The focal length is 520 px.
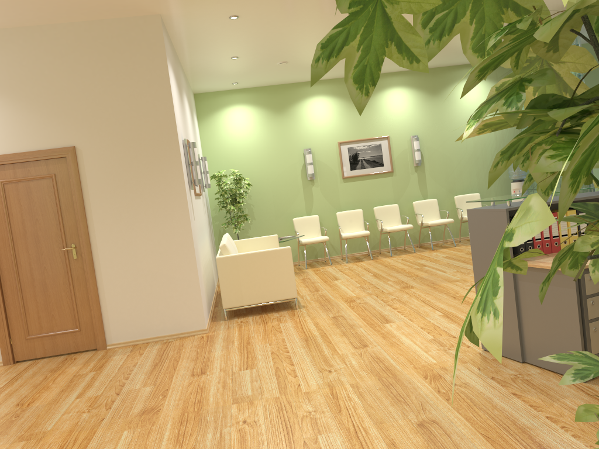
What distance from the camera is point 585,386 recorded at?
3.09m

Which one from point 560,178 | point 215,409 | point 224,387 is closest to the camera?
point 215,409

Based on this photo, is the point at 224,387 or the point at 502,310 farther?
the point at 224,387

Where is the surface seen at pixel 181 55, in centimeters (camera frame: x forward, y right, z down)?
(689, -157, -224)

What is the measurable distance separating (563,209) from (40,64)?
231 inches

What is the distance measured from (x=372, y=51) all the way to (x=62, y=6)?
17.1 ft

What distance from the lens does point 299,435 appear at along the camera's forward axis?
2.95 m

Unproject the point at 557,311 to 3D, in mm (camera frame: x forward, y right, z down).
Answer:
(3250, 1615, 544)

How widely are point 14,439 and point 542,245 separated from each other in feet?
12.5

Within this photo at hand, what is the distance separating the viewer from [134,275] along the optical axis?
5.41 m

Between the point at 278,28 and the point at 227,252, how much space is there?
278cm

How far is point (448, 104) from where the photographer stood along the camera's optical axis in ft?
32.6

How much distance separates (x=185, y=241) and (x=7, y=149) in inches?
77.6

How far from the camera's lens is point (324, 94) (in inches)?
380

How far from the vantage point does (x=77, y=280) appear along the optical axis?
17.6ft

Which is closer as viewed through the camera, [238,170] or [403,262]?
[403,262]

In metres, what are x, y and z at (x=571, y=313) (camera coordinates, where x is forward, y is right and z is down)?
(3.15, 1.65, 0.54)

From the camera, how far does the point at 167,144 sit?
538 centimetres

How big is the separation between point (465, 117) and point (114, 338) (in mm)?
7618

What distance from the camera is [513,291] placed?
3.54m

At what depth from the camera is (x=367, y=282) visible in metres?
7.16

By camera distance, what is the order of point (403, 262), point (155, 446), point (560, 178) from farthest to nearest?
point (560, 178)
point (403, 262)
point (155, 446)

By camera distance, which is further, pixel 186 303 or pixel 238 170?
pixel 238 170
